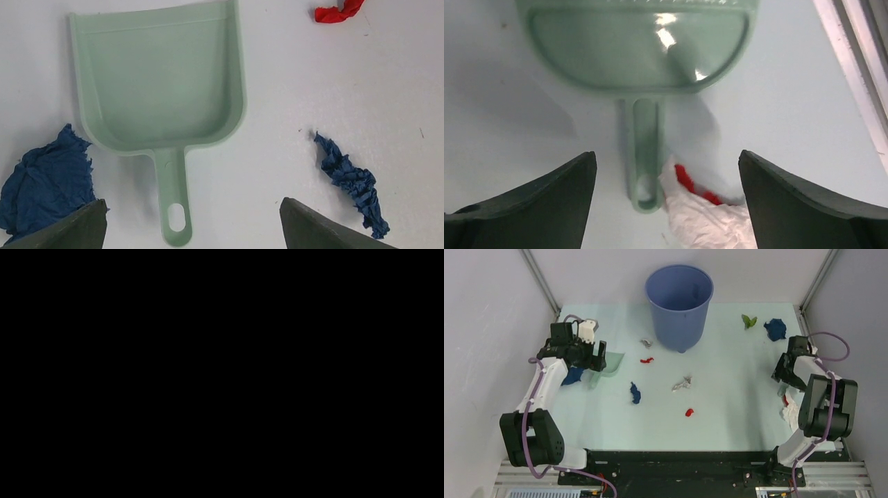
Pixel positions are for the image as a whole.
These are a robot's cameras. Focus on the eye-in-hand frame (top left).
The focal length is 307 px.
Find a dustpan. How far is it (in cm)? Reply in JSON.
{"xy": [160, 82], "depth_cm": 27.2}
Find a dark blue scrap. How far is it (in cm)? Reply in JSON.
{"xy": [46, 184], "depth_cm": 26.0}
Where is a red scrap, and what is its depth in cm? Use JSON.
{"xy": [352, 4], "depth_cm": 26.1}
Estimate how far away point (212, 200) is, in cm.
28.8
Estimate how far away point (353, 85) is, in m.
0.278
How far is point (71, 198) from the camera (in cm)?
26.4
